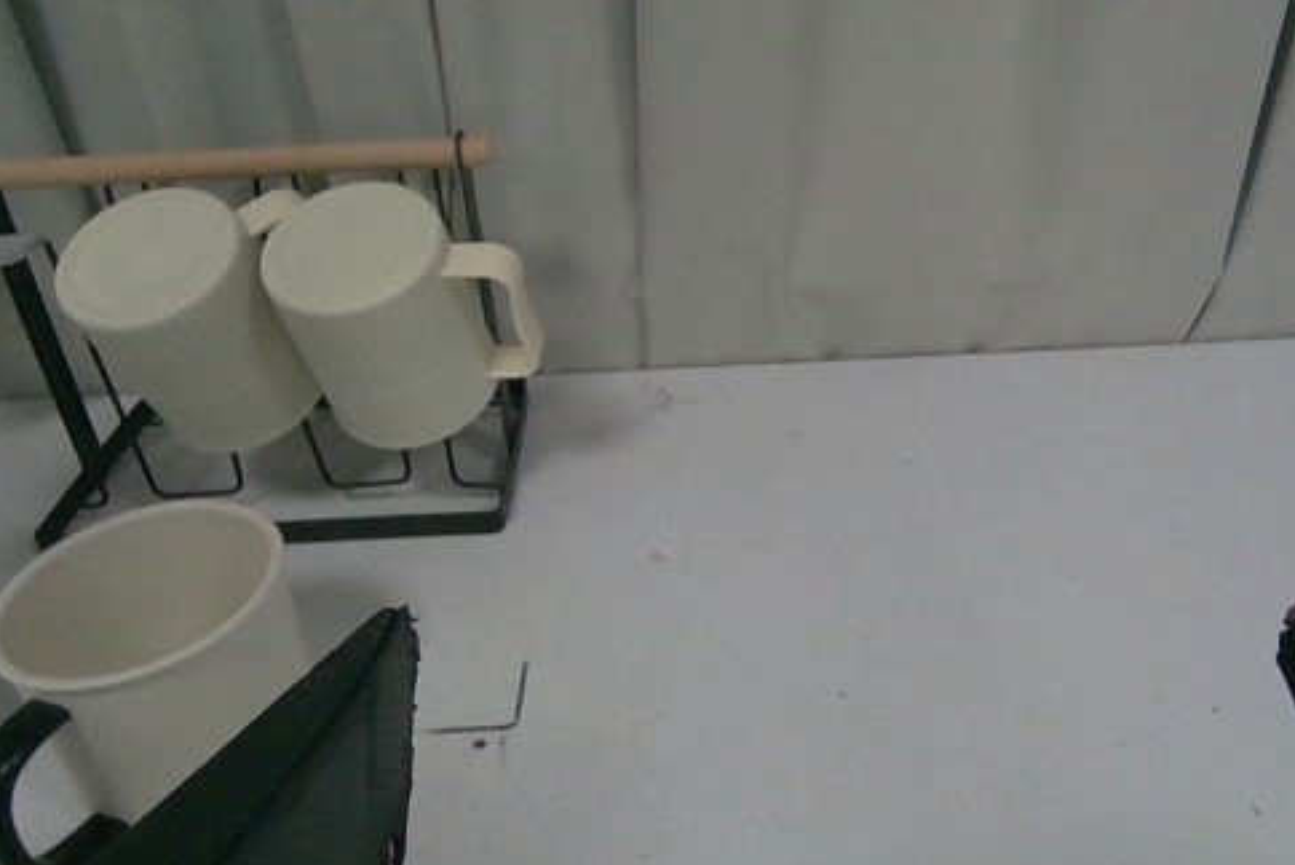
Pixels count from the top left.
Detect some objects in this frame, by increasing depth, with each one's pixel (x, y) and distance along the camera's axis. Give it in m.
white cup: [164, 282], 0.414 m
cream mug: [367, 282], 0.416 m

